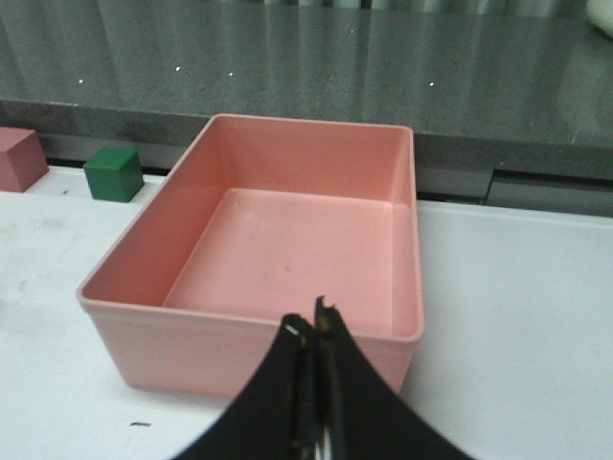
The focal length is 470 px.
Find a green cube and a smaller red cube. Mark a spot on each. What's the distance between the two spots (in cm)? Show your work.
Green cube: at (113, 172), depth ≈ 57.5 cm
Smaller red cube: at (24, 167), depth ≈ 61.6 cm
Gap in the image plane ≈ 13.1 cm
Depth gap = 61.6 - 57.5 = 4.1 cm
Total distance = sqrt(gap in the image plane^2 + depth gap^2) = sqrt(13.1^2 + 4.1^2) = 13.7 cm
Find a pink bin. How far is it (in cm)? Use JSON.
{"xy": [280, 213], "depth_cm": 57.9}
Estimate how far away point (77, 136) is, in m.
0.641
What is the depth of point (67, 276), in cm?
49.3
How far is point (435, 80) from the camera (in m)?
0.688
